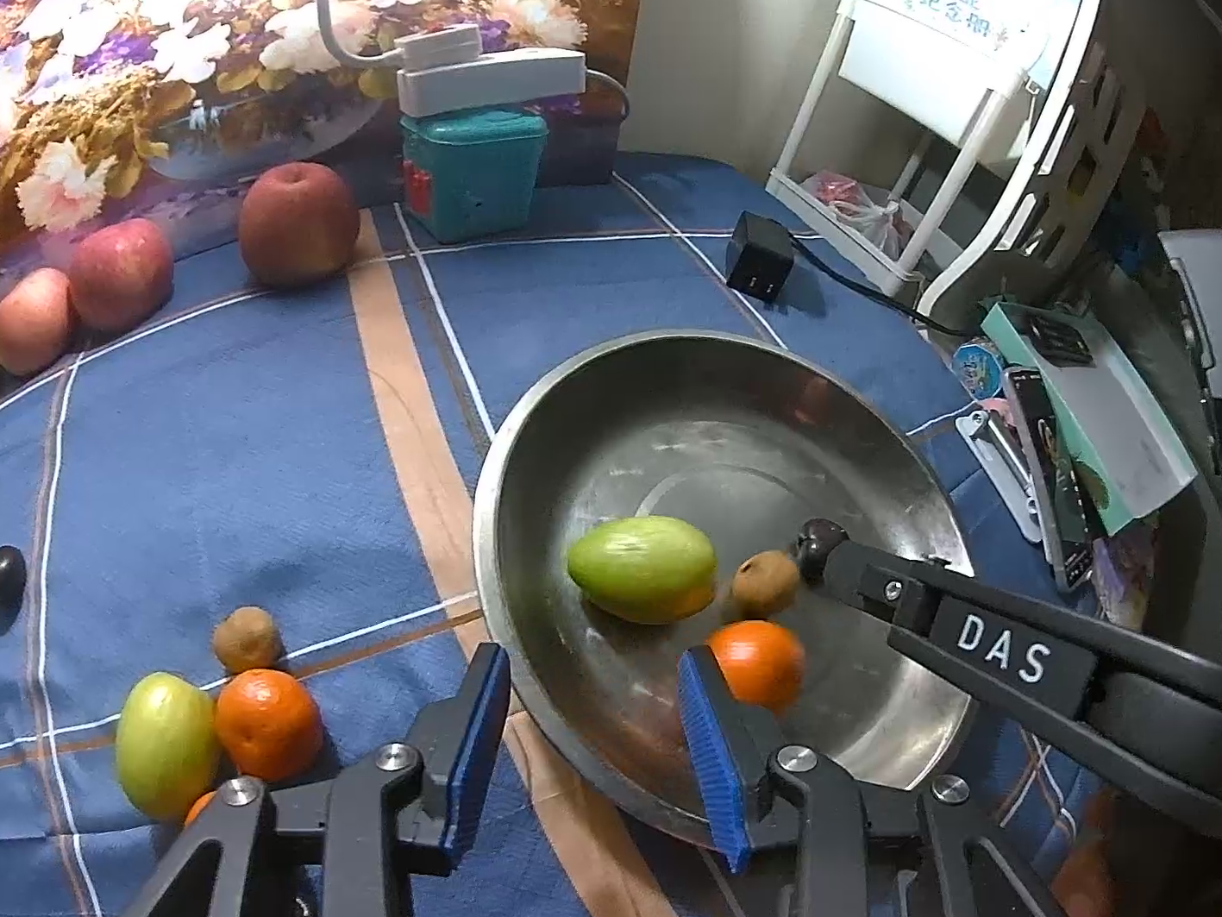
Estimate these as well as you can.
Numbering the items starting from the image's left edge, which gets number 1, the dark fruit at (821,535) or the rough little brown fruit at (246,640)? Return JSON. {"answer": "the rough little brown fruit"}
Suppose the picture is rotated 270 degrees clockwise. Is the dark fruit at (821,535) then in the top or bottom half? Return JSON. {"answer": "top"}
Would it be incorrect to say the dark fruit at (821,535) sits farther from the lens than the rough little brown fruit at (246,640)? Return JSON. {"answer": "no"}
